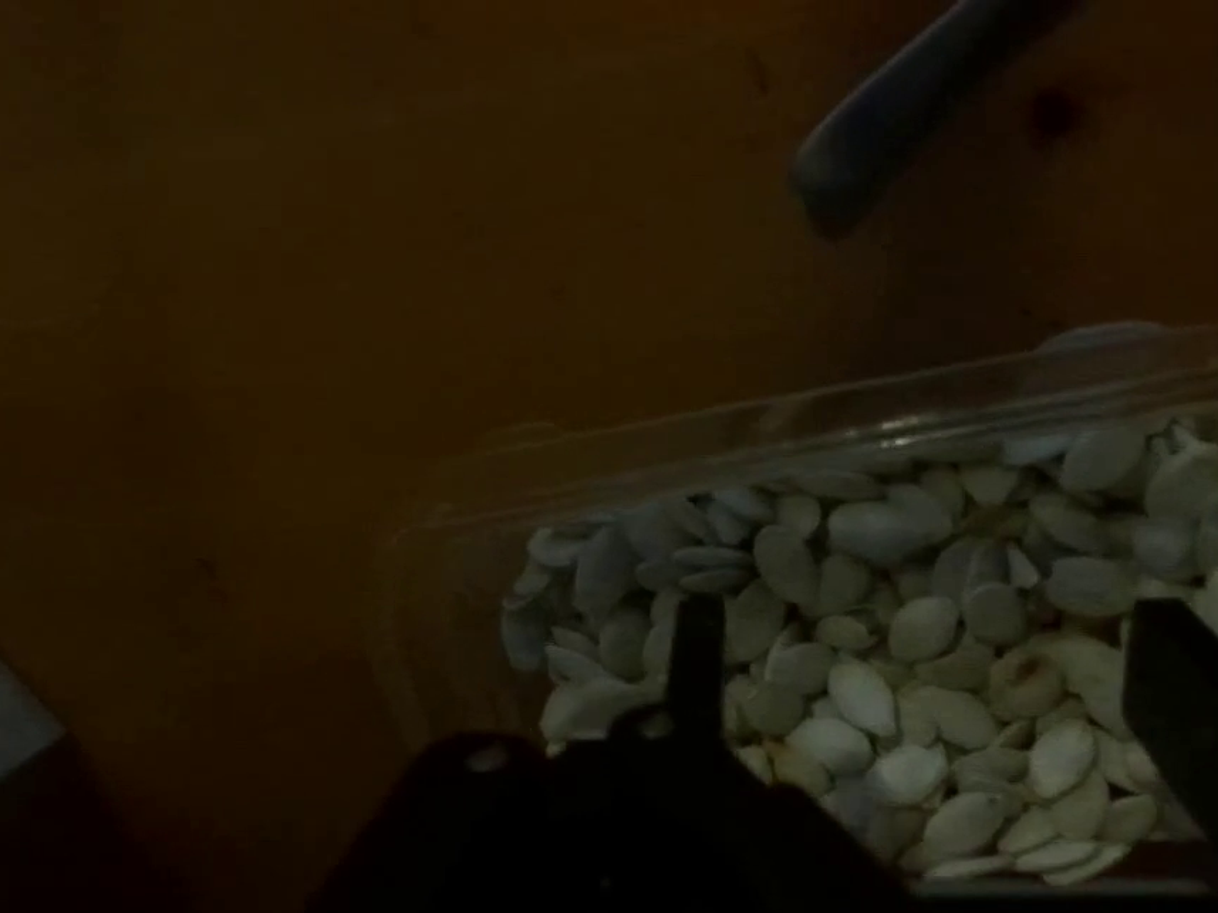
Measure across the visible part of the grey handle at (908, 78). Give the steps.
Physical size ≈ 1.5 cm
Edge pixels: (889, 59), (944, 114)
Size in the image = √((944 - 889)² + (114 - 59)²) = 78 px
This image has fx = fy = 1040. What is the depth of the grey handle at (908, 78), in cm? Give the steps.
Distance from the camera = focal length · physical size / size in the image = 1040 · 1.5 / 78 = 20.0 cm
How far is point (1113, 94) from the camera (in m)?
0.204
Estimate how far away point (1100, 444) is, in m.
0.198
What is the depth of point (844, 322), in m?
0.232
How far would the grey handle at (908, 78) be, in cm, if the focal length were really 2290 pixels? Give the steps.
Distance from the camera = focal length · physical size / size in the image = 2290 · 1.5 / 78 = 44.0 cm
